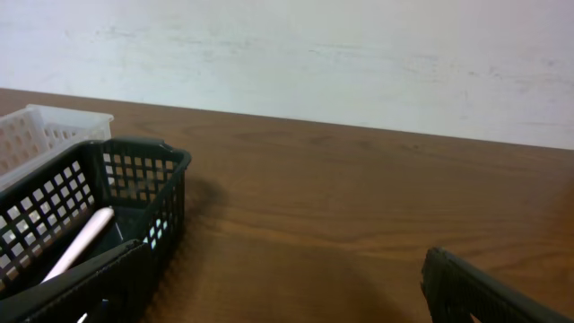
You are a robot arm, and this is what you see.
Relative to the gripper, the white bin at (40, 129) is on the left.
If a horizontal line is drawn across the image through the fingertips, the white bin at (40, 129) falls above it.
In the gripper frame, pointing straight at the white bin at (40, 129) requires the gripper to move down.
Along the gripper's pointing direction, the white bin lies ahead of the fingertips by 0.275 m.
